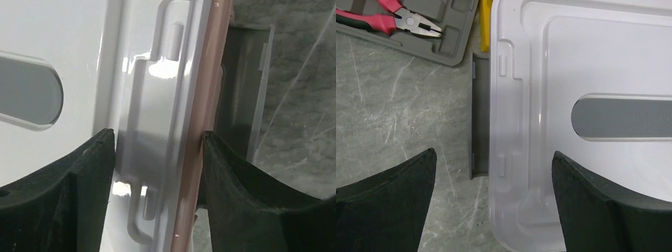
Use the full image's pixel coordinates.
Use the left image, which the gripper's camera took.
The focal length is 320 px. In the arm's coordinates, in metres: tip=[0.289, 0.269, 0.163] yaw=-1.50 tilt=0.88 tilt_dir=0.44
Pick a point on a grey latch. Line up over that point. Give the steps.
Grey latch: pixel (242, 90)
Going straight down, the gripper lands at: (157, 136)
Offset right in the picture ≈ 0.035 m
Offset up in the picture ≈ 0.021 m
Picture right, in the arm's axes = (cos(yaw), sin(yaw)) = (cos(-1.50), sin(-1.50)) = (0.071, -0.997)
Picture up, in the arm's axes = (-sin(yaw), cos(yaw)) = (0.997, 0.071)
Move = offset right · picture right + offset up · picture up = 0.035 · (0.071, -0.997) + 0.021 · (0.997, 0.071) = (0.023, -0.033) m
Target = tip + move = (0.289, 0.269) + (0.023, -0.033) = (0.312, 0.236) m
Distance to move = √(0.023² + (-0.033)²) = 0.040 m
Lined up before moving (within 0.02 m)? 0.040 ≥ 0.02, so no
